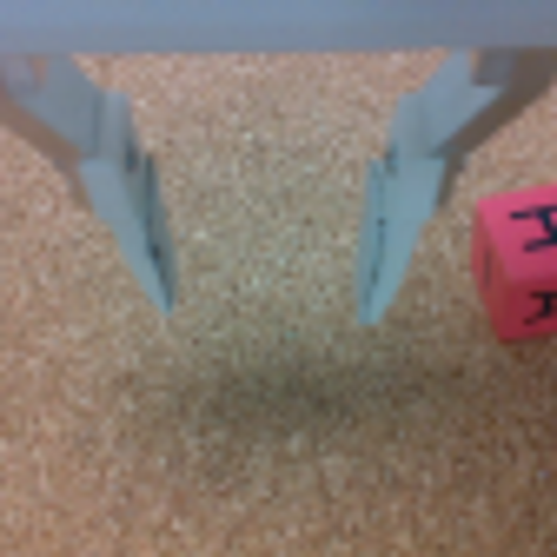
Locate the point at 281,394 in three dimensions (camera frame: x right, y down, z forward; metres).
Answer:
(-0.001, 0.038, 0.232)

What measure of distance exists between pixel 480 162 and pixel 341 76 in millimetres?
86

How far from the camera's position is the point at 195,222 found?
0.287m

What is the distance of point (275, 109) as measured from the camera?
324mm

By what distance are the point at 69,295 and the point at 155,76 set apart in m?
0.136

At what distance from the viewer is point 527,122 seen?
0.292m

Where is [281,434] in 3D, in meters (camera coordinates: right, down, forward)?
(-0.001, 0.050, 0.223)

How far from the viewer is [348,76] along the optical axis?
330 mm

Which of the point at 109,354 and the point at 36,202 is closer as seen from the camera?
the point at 109,354

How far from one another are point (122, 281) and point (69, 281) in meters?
0.022

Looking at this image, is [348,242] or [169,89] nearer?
[348,242]

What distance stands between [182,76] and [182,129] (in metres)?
0.040

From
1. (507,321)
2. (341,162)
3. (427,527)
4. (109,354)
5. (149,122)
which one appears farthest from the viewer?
(149,122)

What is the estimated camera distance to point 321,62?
1.110 feet

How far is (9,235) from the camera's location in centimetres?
29.8

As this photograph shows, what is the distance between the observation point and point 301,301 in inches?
10.00

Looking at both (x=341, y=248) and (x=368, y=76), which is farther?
(x=368, y=76)

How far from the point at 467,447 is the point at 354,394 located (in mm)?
38

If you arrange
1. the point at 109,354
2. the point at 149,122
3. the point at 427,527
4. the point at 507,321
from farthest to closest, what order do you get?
the point at 149,122 → the point at 109,354 → the point at 507,321 → the point at 427,527

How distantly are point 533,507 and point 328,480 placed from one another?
5.8 cm

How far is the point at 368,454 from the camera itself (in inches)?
8.44

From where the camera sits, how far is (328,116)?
31.5 cm

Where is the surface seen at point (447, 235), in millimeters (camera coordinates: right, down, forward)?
(61, -17, 262)
